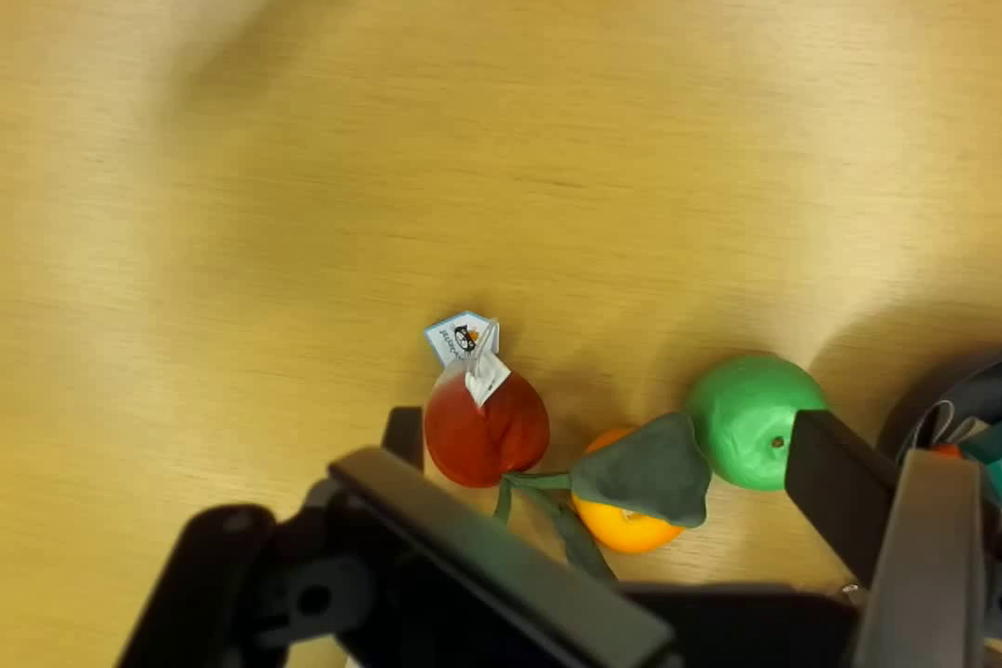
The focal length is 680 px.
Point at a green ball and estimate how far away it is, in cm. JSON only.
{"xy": [748, 398], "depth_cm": 37.8}
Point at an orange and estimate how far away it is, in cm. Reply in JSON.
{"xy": [623, 529], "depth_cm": 41.2}
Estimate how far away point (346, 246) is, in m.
0.449
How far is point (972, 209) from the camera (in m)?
0.397
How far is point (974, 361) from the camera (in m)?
0.397
